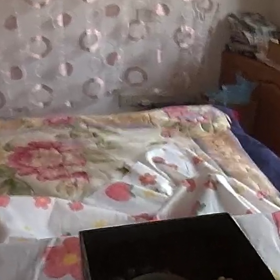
Tell me how far into the scene the black open box at (227, 226) sits, measured from the camera. (Unit: mm) Just the number. Answer: 244
From where this photo was taken, how far away is the point at (205, 123)? (Unit: mm) Just the number. Answer: 1278
Figure out whether the point at (58, 157) or the point at (272, 52) is nearer the camera. Answer: point at (58, 157)
Depth of the flowered quilt at (51, 155) from the viewer? (Unit: mm) Just the number. Answer: 999
